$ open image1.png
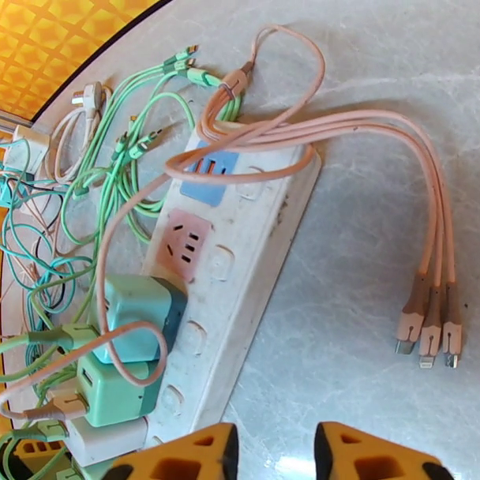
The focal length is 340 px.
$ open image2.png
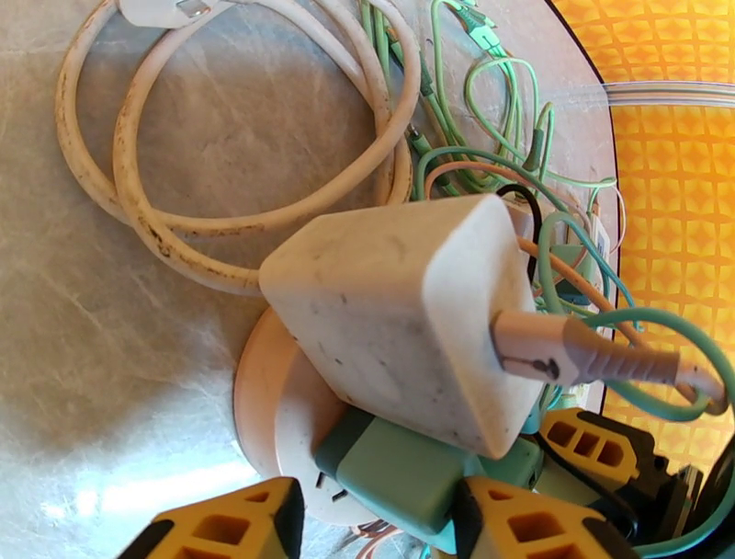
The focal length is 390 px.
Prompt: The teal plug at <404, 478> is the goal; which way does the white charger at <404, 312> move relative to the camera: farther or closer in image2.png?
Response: farther

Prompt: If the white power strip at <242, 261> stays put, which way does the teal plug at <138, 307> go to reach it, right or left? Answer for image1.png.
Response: right

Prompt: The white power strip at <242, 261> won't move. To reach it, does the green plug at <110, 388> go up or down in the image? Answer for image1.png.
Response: up

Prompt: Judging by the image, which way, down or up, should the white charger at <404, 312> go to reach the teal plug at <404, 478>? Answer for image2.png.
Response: down

